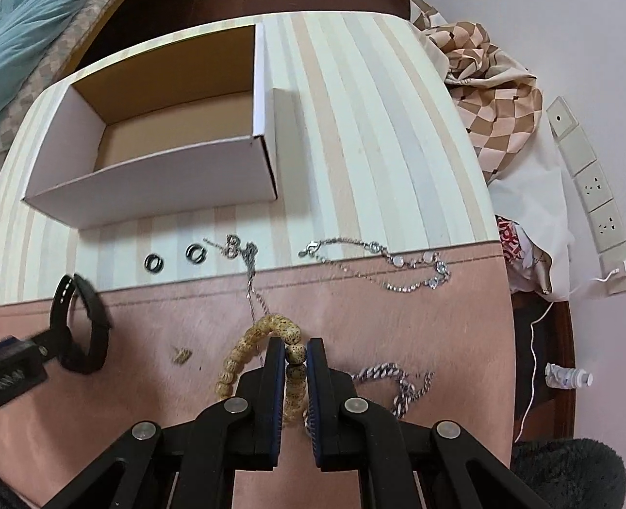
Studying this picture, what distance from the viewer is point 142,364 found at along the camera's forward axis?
0.169 m

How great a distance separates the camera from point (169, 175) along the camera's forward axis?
15.2cm

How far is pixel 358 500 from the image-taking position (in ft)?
0.471

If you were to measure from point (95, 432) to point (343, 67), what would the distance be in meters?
0.378

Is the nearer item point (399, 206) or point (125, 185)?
point (125, 185)

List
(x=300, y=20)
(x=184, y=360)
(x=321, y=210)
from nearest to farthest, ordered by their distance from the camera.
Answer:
(x=184, y=360) < (x=321, y=210) < (x=300, y=20)

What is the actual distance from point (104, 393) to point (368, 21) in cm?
45.1

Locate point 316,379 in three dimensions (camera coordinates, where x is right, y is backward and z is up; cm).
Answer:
(0.1, -8.6, -3.8)

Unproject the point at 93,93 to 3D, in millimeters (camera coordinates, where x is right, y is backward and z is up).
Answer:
(-191, -185, 148)

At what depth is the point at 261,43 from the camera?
6.23 inches

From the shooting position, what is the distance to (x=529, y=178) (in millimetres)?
523

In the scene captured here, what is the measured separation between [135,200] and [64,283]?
0.300ft

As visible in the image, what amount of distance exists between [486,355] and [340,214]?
0.458ft

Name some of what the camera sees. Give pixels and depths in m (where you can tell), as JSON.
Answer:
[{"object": "open white cardboard box", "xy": [152, 183], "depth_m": 0.156}, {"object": "small gold earring", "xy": [182, 355], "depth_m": 0.171}, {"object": "teal blanket", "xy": [6, 37]}, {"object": "chunky silver chain", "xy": [399, 384]}, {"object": "thin pendant chain", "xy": [251, 275]}, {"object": "silver necklace", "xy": [394, 265]}]

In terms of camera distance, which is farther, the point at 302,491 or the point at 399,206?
the point at 399,206

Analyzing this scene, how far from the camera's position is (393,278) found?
7.33 inches

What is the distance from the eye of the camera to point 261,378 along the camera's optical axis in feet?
0.290

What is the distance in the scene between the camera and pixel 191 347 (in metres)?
0.173
